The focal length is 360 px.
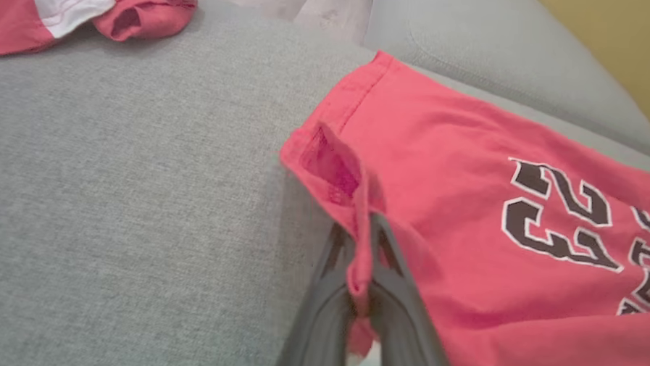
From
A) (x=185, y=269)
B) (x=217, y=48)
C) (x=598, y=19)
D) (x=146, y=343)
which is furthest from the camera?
(x=598, y=19)

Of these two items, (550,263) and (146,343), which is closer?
(146,343)

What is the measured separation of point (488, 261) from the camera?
0.618 ft

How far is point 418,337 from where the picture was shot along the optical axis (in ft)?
0.207

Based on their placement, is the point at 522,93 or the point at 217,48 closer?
the point at 217,48

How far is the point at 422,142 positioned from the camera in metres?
0.247

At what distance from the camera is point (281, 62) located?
29.0 centimetres

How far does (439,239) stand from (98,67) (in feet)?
0.750

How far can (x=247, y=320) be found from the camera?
14.7 cm

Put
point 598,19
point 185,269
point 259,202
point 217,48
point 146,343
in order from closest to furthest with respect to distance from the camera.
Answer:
point 146,343 → point 185,269 → point 259,202 → point 217,48 → point 598,19

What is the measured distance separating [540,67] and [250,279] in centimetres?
65.1

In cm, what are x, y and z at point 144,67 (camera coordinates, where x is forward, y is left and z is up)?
(23.9, 11.5, 7.4)

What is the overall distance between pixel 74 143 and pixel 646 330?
307mm

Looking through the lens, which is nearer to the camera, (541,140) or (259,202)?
(259,202)

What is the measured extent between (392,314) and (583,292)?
175mm

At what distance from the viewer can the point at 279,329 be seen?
0.483ft

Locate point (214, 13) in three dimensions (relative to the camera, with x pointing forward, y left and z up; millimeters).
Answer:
(333, 99, 153)

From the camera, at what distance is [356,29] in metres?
1.428

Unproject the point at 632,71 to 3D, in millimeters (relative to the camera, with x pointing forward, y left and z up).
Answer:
(759, -726, 266)

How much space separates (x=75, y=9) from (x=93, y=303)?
19.2 centimetres

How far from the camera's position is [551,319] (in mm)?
161

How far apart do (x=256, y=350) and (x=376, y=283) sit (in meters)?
0.087

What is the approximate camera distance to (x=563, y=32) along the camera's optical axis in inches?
34.83
